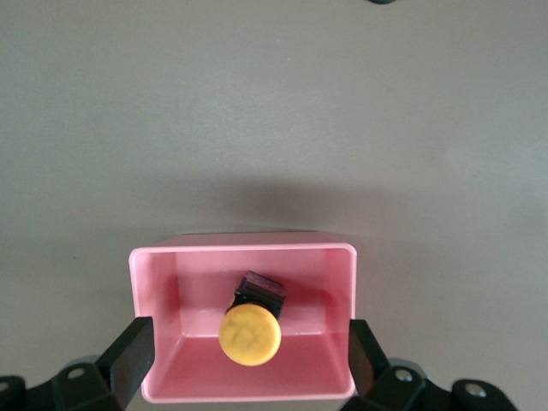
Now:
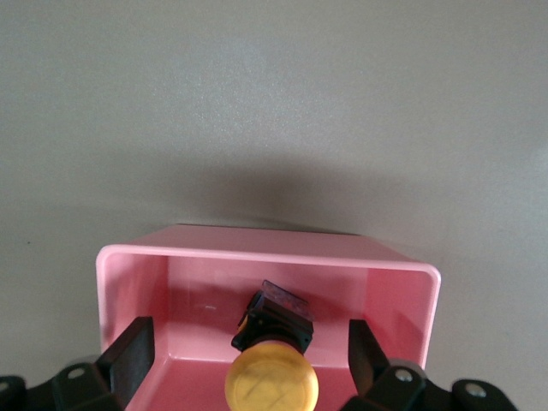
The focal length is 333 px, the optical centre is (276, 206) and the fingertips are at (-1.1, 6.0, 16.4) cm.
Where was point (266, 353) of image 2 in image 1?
[243, 310]
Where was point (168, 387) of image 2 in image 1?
[181, 359]
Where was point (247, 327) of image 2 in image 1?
[235, 302]
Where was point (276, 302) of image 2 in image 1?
[256, 284]
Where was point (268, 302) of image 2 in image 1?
[249, 284]
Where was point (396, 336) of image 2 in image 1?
[339, 302]
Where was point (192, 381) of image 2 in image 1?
[200, 351]
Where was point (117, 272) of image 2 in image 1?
[143, 267]
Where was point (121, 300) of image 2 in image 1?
[147, 289]
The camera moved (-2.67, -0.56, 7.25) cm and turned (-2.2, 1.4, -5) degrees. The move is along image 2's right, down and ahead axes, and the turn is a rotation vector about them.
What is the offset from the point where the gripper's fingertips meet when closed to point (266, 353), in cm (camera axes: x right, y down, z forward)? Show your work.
In image 1: (243, 310)
Lens distortion: small
With the camera's turn undone = (243, 310) rotated by (2.2, -1.4, 5) degrees = (227, 293)
Disparity in y = 293 - 353 = -60 px
Pixels from centre = 293 - 206 = 87 px
Depth = (focal length * move down - pixels from centre * move ahead) / disparity = (333 * (-0.56) - 87 * 7.25) / (-60) = (-186.48 - 630.75) / (-60) = -817.23 / (-60) = 13.6 cm
Right of the camera = (x - centre x) * depth / focal length = (266 - 276) * 13.6 / 333 = -0.4 cm
Down from the camera = (y - centre y) * depth / focal length = (353 - 206) * 13.6 / 333 = 6.0 cm
From the fingertips = (right, down, depth) - fingertips = (-0.4, 6.0, 13.6) - (-1.1, 6.0, 16.4) = (0.7, 0.0, -2.8) cm
If I closed now, would that point be between the fingertips? maybe
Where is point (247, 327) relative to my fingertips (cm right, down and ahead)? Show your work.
In image 1: (235, 302)
Lens distortion: small
With the camera's turn undone = (235, 302) rotated by (2.2, -1.4, 5) degrees = (220, 284)
Disparity in y = 284 - 327 = -43 px
Pixels from centre = 284 - 206 = 78 px
Depth = (focal length * move down - pixels from centre * move ahead) / disparity = (333 * (-0.56) - 78 * 7.25) / (-43) = (-186.48 - 565.5) / (-43) = -751.98 / (-43) = 17.5 cm
Right of the camera = (x - centre x) * depth / focal length = (247 - 276) * 17.5 / 333 = -1.5 cm
Down from the camera = (y - centre y) * depth / focal length = (327 - 206) * 17.5 / 333 = 6.4 cm
From the fingertips = (right, down, depth) - fingertips = (-1.5, 6.4, 17.5) - (-1.1, 6.0, 16.4) = (-0.4, 0.4, 1.1) cm
If I closed now, would that point be between the fingertips? maybe
